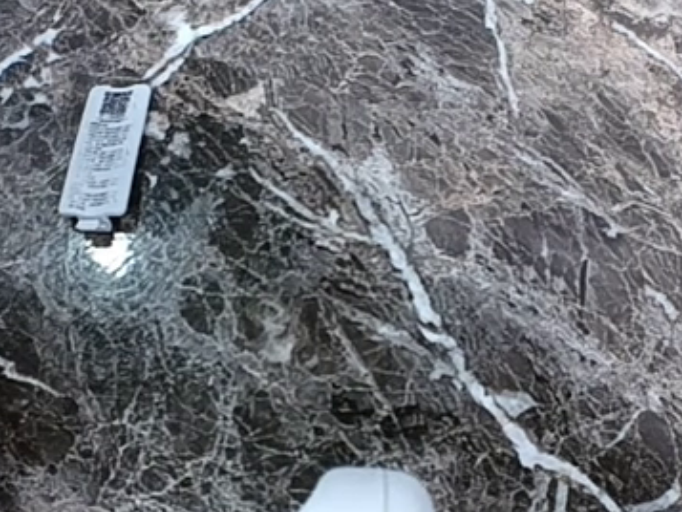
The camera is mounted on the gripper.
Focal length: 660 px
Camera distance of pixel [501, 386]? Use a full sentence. Pixel [501, 386] appears at a camera distance of 20.0 cm.
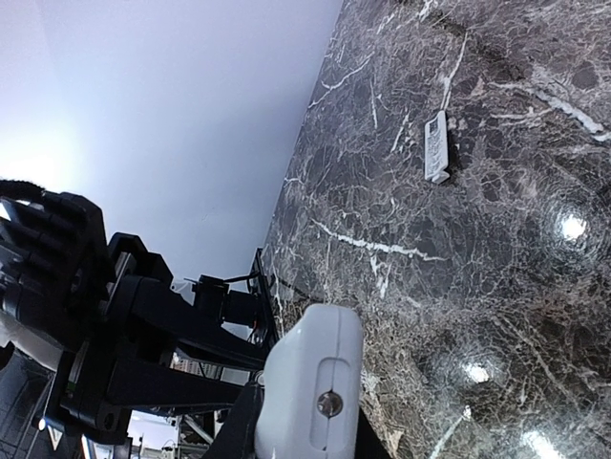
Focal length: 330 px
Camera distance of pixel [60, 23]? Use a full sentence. Pixel [60, 23] appears at a camera distance of 51.6 cm.
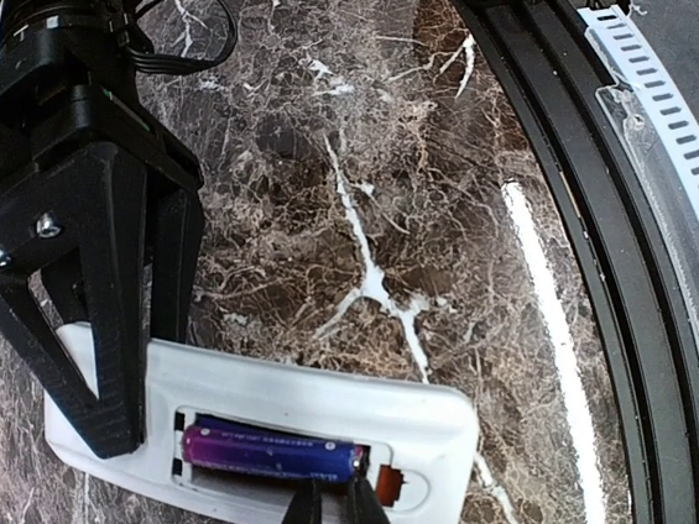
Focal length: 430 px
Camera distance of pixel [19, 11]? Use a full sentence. Pixel [19, 11] appears at a camera distance of 9.9 cm.
